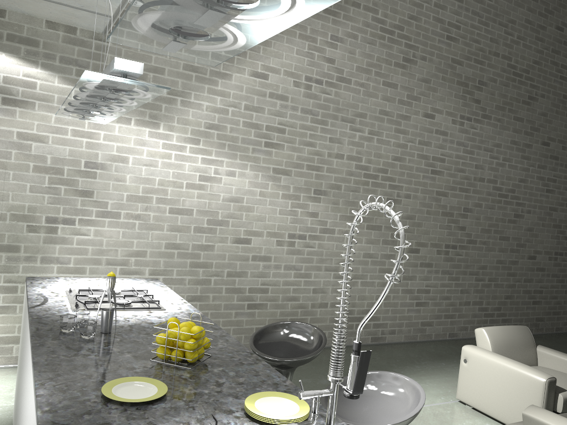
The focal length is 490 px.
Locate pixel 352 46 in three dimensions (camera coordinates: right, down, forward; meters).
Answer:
(0.80, -1.92, 5.67)

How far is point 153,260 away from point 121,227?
447 millimetres

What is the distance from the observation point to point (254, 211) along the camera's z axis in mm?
5233

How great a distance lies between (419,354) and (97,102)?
4.99m

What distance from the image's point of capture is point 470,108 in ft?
21.9

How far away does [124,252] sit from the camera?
4621mm

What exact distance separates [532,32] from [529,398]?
5.50 metres

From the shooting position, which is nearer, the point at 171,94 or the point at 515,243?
the point at 171,94

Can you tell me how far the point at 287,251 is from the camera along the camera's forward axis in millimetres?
5460

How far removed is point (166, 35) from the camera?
1.14 metres

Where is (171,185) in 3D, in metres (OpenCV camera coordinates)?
(-1.09, -0.26, 4.79)

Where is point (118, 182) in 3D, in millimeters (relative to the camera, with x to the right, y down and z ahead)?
(-1526, -279, 4548)

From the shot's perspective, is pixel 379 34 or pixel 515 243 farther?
pixel 515 243

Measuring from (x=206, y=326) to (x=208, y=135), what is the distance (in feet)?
8.98

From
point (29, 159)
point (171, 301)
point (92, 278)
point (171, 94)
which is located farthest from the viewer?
point (171, 94)

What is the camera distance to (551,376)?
3.84 meters

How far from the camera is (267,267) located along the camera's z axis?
5354 mm

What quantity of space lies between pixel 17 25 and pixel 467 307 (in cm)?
629

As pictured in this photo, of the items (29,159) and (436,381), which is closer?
(29,159)

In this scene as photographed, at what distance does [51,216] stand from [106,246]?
53cm

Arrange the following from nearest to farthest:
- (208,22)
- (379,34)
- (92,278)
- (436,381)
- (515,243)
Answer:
(208,22)
(92,278)
(436,381)
(379,34)
(515,243)

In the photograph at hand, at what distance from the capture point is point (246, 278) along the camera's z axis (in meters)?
5.25

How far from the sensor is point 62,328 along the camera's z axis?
2.24 meters
